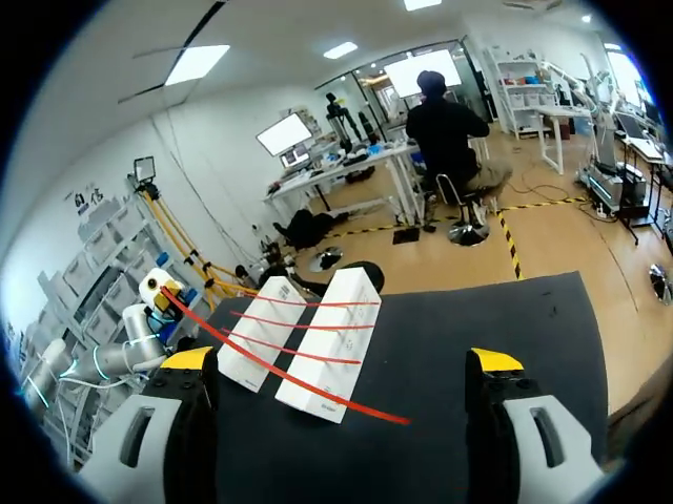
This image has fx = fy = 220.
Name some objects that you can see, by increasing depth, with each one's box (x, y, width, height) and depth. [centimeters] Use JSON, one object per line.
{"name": "white rectangular box", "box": [218, 276, 88, 117], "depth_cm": 38.0}
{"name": "white rectangular box", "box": [276, 268, 105, 155], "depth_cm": 40.2}
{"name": "black stool", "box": [436, 173, 54, 74], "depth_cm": 153.8}
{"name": "white desk", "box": [263, 145, 160, 80], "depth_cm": 166.7}
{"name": "white monitor", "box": [257, 113, 54, 43], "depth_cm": 211.9}

